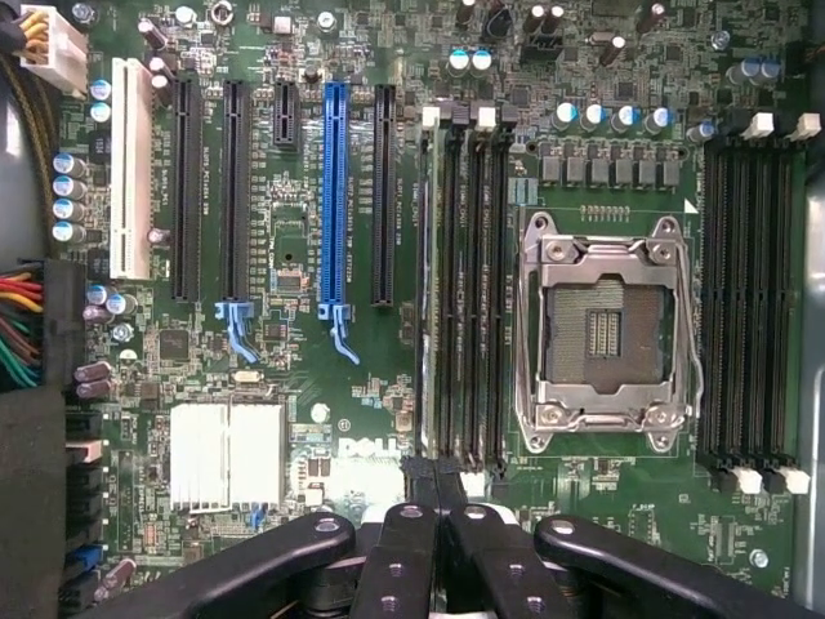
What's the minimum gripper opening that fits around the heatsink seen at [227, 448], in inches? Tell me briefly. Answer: The span of the heatsink seen at [227, 448] from edge to edge is 1.7 inches.
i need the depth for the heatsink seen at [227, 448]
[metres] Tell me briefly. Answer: The range from the camera to the heatsink seen at [227, 448] is 0.205 metres.
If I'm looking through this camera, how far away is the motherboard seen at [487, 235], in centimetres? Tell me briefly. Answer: The depth of the motherboard seen at [487, 235] is 21.6 centimetres.
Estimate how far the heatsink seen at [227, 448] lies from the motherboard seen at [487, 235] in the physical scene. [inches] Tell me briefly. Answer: Going straight from the motherboard seen at [487, 235] to the heatsink seen at [227, 448] covers 5.5 inches.
